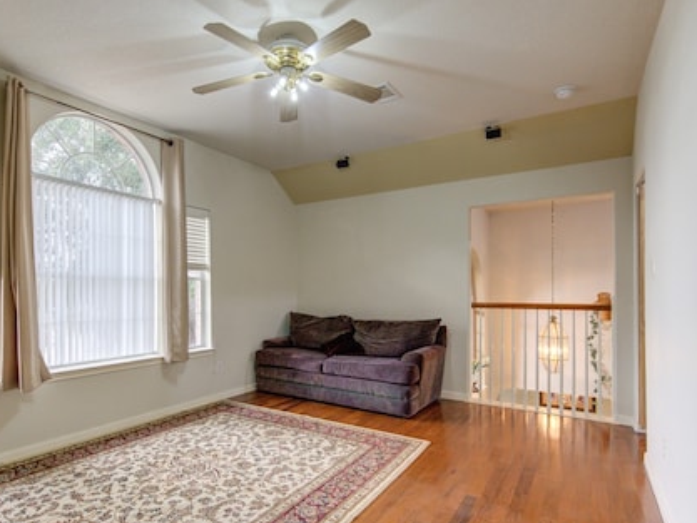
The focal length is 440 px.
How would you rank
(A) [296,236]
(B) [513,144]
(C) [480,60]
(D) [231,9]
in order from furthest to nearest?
(A) [296,236] > (B) [513,144] > (C) [480,60] > (D) [231,9]

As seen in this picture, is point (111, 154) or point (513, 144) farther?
point (513, 144)

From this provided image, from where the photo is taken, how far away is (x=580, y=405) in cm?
579

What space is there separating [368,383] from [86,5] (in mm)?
3640

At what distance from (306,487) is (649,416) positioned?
232cm

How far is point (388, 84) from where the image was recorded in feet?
11.1

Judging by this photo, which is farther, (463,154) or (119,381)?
(463,154)

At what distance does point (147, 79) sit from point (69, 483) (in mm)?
2808

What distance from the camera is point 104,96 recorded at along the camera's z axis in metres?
3.34

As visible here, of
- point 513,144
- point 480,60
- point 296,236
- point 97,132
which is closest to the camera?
point 480,60

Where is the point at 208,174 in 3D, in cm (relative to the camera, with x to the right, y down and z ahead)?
(-155, -93, 464)

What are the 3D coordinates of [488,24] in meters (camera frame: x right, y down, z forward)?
(0.77, -1.34, 2.69)

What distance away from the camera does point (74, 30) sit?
249 cm

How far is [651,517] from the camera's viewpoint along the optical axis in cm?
245

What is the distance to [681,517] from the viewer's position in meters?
2.09

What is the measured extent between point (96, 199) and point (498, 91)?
3367 mm

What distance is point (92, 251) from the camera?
3475 millimetres

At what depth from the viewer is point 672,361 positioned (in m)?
2.35

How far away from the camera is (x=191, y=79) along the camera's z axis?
3.15m

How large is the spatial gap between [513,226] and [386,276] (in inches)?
100

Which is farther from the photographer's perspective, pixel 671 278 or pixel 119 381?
pixel 119 381

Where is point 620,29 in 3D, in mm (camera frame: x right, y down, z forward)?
(1533, -1322, 2813)

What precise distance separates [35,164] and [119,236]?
0.85 metres
